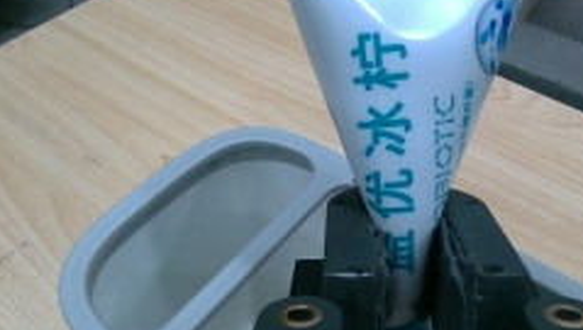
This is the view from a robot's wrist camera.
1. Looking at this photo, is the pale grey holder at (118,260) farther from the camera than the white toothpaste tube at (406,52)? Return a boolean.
true
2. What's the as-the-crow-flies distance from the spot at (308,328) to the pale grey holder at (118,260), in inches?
approx. 3.4 in
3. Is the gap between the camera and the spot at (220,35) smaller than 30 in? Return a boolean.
true
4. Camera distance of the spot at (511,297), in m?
approx. 0.071 m
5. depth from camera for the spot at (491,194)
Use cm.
approx. 28.0 cm
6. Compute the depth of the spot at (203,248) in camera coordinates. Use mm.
approx. 168 mm
